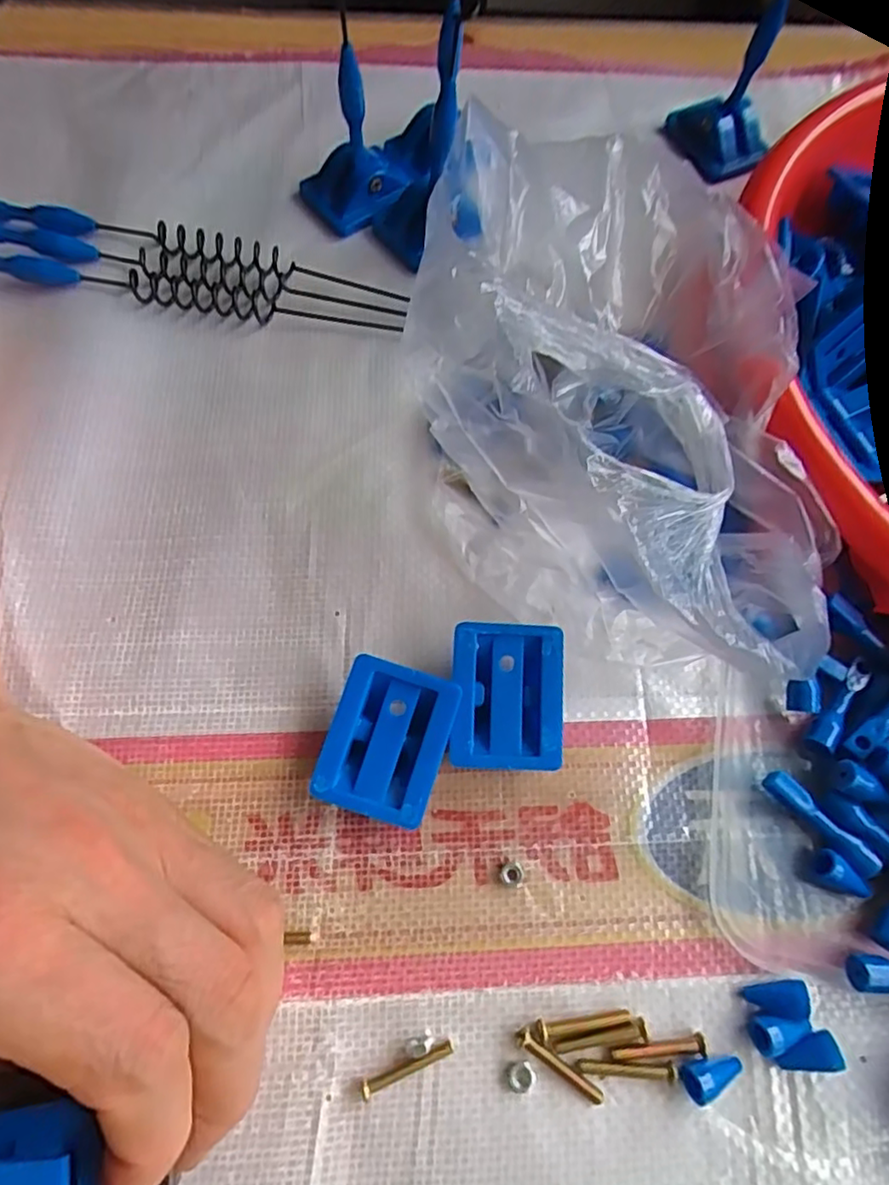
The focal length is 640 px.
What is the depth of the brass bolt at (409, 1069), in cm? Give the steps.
Edges: (359, 1093), (451, 1043)
Physical span: about 2.8 cm
Apparent span = sqrt((451 - 359)^2 + (1093 - 1043)^2) = 105 px
Depth = focal length * physical span / apparent span = 640 * 2.8 / 105 = 17.1 cm
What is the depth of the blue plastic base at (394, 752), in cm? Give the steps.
Edges: (409, 667), (359, 815)
Physical span: about 4.8 cm
Apparent span = sqrt((409 - 359)^2 + (815 - 667)^2) = 156 px
Depth = focal length * physical span / apparent span = 640 * 4.8 / 156 = 19.7 cm
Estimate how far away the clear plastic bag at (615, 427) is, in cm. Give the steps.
Edges: (594, 138), (641, 666)
Physical span: about 18.2 cm
Apparent span = sqrt((641 - 594)^2 + (666 - 138)^2) = 530 px
Depth = focal length * physical span / apparent span = 640 * 18.2 / 530 = 22.0 cm
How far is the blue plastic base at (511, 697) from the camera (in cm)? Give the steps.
Edges: (505, 624), (505, 770)
Physical span: about 4.7 cm
Apparent span = 770 - 624 = 146 px
Depth = focal length * physical span / apparent span = 640 * 4.7 / 146 = 20.6 cm
